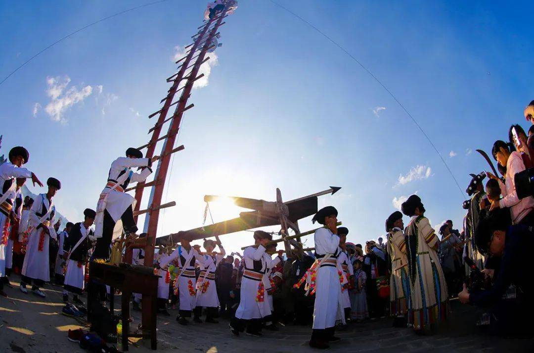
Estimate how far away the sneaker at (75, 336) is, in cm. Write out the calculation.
Opposite edges: (67, 335), (83, 335)
Actual size parallel to the image plane ≈ 18.5 cm
Size in pixels = 83 − 67 = 16 px
Focal length ≈ 340 px
Distance = focal length × actual size / size in pixels = 340 × 18.5 / 16 = 393.1 cm
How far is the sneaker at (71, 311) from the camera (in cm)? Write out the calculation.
Opposite edges: (62, 308), (81, 314)
Actual size parallel to the image plane ≈ 31.6 cm
Size in pixels = √((81 − 62)² + (314 − 308)²) = 20 px
Distance = focal length × actual size / size in pixels = 340 × 31.6 / 20 = 537.2 cm
